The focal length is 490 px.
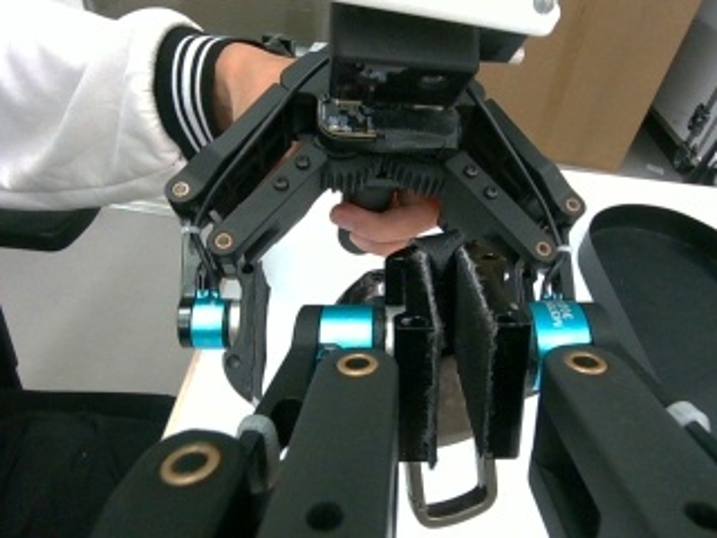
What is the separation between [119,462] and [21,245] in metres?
0.205

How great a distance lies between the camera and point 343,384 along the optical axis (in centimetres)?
6.8

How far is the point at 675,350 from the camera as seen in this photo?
0.361 metres

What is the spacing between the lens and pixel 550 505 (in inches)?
2.78

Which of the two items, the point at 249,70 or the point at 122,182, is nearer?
the point at 249,70

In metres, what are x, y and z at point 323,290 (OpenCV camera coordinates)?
(-0.026, 0.017, 0.383)

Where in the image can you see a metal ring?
[451,498]

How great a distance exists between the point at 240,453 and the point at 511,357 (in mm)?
46

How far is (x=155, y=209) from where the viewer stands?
1.610m

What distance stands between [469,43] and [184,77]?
167 millimetres

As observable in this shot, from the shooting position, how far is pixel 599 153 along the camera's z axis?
2113mm

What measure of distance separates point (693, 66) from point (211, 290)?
104.23 inches

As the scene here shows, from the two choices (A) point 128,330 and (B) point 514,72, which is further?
(B) point 514,72

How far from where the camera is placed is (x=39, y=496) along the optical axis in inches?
15.52

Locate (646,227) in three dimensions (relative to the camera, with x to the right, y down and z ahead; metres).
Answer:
(0.292, -0.042, 0.474)

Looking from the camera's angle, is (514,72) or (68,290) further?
(514,72)

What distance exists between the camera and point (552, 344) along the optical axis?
0.264 ft

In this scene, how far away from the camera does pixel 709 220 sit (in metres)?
0.533
